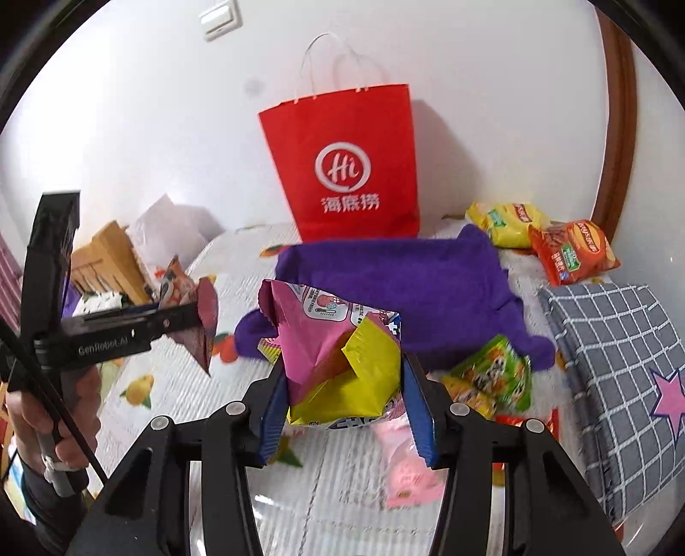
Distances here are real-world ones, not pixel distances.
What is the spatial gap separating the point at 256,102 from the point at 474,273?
0.516m

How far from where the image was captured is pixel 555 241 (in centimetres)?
31.9

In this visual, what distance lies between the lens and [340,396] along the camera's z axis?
9.8cm

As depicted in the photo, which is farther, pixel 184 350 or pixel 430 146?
pixel 430 146

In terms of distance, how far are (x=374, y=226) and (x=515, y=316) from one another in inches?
10.93

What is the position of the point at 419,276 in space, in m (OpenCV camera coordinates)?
(0.106, -0.023, 0.383)

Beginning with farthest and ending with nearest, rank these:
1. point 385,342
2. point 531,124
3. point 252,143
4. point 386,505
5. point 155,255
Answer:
point 155,255 > point 252,143 > point 531,124 > point 386,505 > point 385,342

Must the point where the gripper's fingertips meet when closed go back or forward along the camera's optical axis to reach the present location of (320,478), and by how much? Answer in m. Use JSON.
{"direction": "forward", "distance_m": 0.074}

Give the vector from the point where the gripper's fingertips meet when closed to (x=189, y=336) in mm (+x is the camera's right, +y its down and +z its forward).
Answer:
(-126, -1, 48)

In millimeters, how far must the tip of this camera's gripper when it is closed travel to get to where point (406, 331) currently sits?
200

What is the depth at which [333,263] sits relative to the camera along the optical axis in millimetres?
431

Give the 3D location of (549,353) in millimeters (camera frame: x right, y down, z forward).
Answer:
(234, 73, 236)

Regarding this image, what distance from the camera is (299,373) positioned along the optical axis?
0.307 feet

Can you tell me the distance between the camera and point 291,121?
324mm

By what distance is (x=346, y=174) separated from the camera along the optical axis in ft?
1.253

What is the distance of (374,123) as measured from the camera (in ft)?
1.031

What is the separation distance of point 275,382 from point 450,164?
0.512 meters

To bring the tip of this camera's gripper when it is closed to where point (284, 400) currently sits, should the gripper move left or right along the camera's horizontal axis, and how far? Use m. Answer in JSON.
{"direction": "left", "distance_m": 0.025}

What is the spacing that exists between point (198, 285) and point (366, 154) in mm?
297

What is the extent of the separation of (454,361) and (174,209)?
67.5cm

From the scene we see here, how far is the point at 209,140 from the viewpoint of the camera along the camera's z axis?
470 millimetres

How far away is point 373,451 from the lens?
21.9 cm

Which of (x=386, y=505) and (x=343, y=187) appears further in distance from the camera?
(x=343, y=187)

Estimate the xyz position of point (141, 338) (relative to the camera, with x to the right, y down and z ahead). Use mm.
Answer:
(-120, 27, 117)

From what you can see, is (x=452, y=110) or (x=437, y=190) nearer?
(x=452, y=110)

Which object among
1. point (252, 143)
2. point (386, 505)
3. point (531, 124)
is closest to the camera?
point (386, 505)

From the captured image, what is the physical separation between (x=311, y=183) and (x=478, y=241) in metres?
0.283
